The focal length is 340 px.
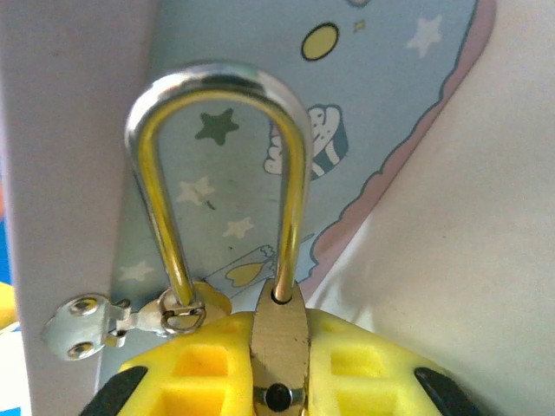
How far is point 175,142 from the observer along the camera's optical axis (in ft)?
0.199

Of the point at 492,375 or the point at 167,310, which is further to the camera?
the point at 167,310

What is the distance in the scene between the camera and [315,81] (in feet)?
0.200

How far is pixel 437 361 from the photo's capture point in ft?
0.233

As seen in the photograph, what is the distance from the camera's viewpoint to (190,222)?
7.7 centimetres

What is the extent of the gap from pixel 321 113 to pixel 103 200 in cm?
4.4

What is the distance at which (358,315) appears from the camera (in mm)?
92

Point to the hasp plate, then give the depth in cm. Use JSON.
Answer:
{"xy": [79, 328], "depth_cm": 7.7}

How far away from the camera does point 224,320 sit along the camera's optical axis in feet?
0.277

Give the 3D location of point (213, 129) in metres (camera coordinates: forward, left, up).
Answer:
(0.062, 0.011, 0.014)

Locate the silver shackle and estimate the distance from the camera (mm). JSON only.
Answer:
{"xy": [218, 82], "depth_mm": 47}

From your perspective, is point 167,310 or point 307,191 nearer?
point 307,191

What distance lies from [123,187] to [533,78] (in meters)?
0.074

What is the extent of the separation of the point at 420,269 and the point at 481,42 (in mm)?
47

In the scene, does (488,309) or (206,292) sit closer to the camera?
(488,309)

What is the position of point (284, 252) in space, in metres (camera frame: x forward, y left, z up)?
(0.074, -0.002, -0.010)

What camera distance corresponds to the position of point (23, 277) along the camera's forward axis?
64mm

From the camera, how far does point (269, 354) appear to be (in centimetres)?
7.2
